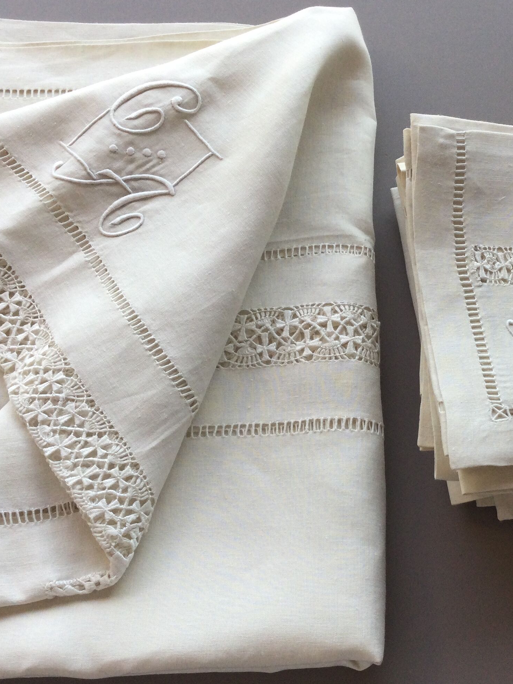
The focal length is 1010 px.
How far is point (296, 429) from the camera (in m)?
0.601
